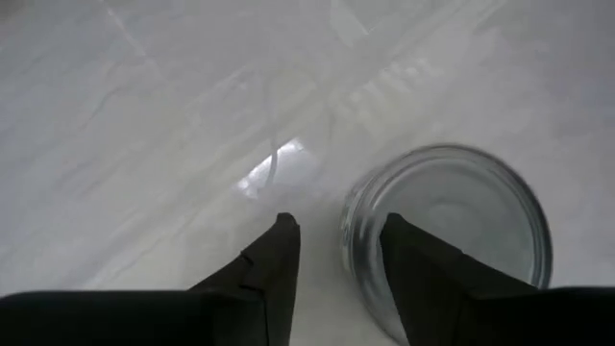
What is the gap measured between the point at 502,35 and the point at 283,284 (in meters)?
0.184

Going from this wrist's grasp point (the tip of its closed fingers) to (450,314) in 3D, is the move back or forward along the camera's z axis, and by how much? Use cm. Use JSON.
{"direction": "back", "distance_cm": 4.8}

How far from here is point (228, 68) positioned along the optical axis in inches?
6.10

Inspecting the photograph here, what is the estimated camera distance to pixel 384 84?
0.534 ft

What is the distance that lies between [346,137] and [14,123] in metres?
0.155

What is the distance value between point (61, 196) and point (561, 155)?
10.00 inches

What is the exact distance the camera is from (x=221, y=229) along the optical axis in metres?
0.147

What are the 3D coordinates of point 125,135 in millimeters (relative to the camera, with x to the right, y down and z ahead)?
(-88, -19, 146)

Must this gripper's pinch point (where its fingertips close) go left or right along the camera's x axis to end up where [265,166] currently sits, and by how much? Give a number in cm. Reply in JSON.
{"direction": "left", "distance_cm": 3.2}

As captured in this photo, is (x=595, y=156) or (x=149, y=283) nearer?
(x=149, y=283)

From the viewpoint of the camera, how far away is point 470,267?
0.066 m

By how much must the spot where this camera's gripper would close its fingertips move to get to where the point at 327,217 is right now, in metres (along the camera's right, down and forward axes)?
(-0.002, 0.001, 0.043)

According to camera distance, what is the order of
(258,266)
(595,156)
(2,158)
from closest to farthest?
(258,266) → (2,158) → (595,156)

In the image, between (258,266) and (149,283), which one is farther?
(149,283)

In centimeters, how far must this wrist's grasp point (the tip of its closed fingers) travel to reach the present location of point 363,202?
4.0

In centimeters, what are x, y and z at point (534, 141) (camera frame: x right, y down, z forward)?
(12.3, -1.9, 16.8)

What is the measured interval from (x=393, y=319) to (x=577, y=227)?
0.116 metres

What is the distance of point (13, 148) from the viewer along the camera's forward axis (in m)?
0.140

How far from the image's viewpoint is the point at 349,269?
5.86 inches

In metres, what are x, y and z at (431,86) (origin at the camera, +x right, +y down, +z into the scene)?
(0.065, -0.048, 0.166)

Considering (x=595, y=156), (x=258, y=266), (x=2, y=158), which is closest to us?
(x=258, y=266)

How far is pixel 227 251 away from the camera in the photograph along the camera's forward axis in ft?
0.478

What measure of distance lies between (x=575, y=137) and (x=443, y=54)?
8.7 centimetres

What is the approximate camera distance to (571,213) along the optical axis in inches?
6.53

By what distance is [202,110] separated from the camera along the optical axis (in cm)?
15.1

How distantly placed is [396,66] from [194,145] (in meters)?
0.111

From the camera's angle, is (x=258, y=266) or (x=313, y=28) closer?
(x=258, y=266)
